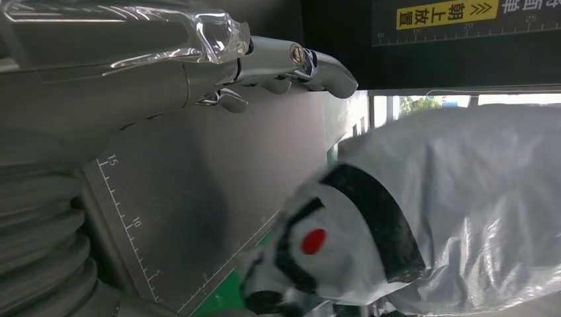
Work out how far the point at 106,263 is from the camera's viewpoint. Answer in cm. Seen from the camera, the point at 106,263 lies at a depth of 20.1 centimetres.
